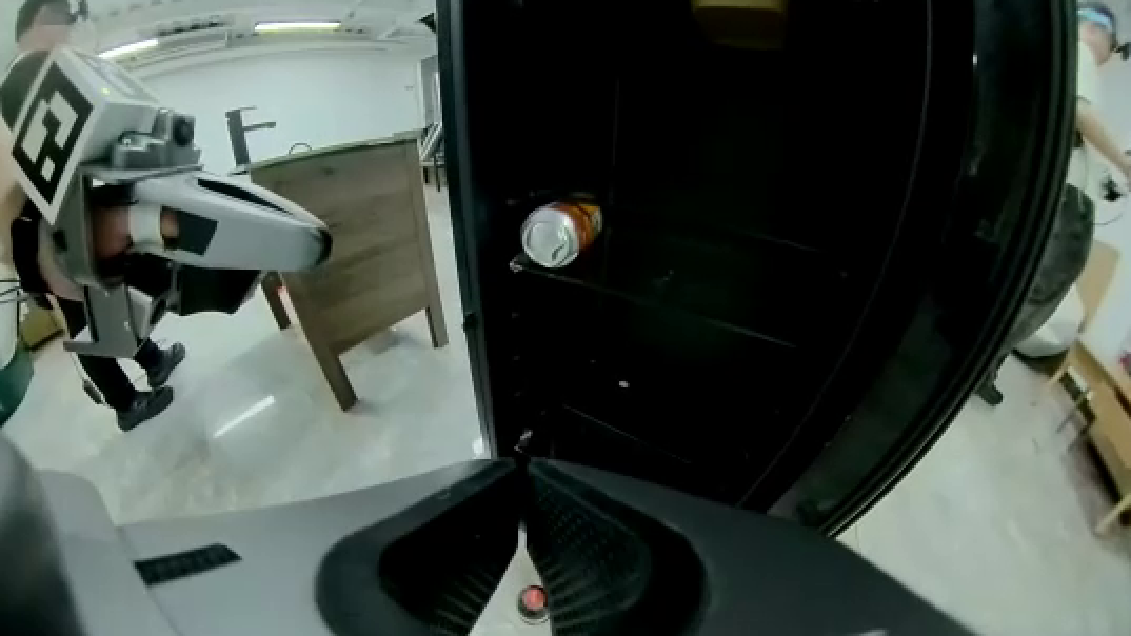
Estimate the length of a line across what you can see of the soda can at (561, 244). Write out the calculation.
Actual size ≈ 6.4 cm
Endpoints: (561, 201), (561, 268)
Apparent size = 268 − 201 = 67 px
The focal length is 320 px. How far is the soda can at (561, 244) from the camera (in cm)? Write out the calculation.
Depth = focal length × actual size ÷ apparent size = 320 × 6.4 ÷ 67 = 30.6 cm
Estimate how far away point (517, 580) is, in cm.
52.5
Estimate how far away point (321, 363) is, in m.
0.83
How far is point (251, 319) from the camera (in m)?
1.45
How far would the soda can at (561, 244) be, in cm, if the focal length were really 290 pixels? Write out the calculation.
Depth = focal length × actual size ÷ apparent size = 290 × 6.4 ÷ 67 = 27.7 cm
